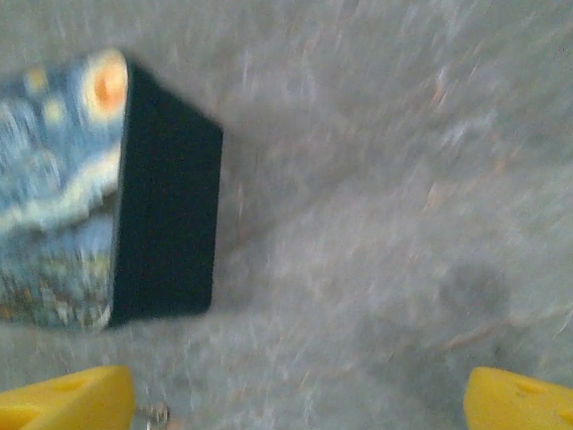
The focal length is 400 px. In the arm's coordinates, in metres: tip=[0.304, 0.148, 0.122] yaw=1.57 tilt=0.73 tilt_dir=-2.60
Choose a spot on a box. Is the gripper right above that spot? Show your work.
Box: pixel (96, 168)
Spot straight below the gripper: (392, 341)
Gap right in the image ≈ -0.112 m
Gap up in the image ≈ 0.079 m
Image right, in the arm's axes = (cos(yaw), sin(yaw)) = (cos(1.57), sin(1.57)) = (0.001, 1.000)
Image up, in the arm's axes = (-sin(yaw), cos(yaw)) = (-1.000, 0.001)
Move = gap right × image right + gap up × image up = -0.112 × (0.001, 1.000) + 0.079 × (-1.000, 0.001) = (-0.079, -0.112) m
New position = tip + move = (0.304, 0.148) + (-0.079, -0.112) = (0.225, 0.036) m
Length of the move = √((-0.079)² + (-0.112)²) = 0.137 m
Lined up (within 0.02 m)? 0.137 ≥ 0.02, so no
